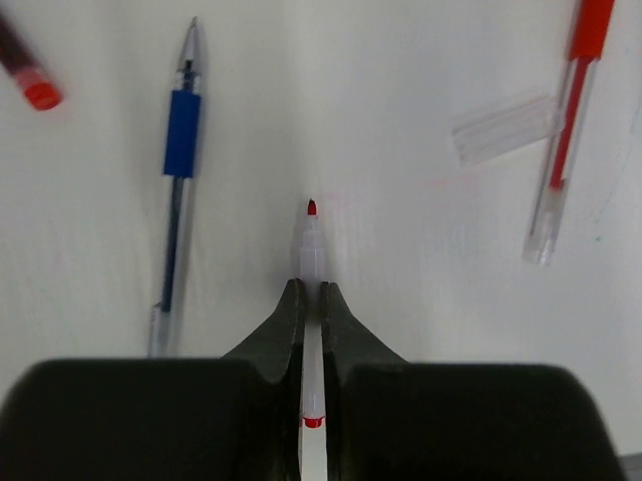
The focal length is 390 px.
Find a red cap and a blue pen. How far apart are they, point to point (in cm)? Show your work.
Red cap: at (594, 19), depth ≈ 14.7 cm
Blue pen: at (186, 94), depth ≈ 13.3 cm
Offset across the image ≈ 15.4 cm
Depth offset = 14.7 - 13.3 = 1.4 cm
Straight-line distance = √(offset across the image² + depth offset²) = √(15.4² + 1.4²) = 15.5 cm
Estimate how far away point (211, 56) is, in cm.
13.8
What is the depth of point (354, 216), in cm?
15.1
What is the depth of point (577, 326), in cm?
16.9
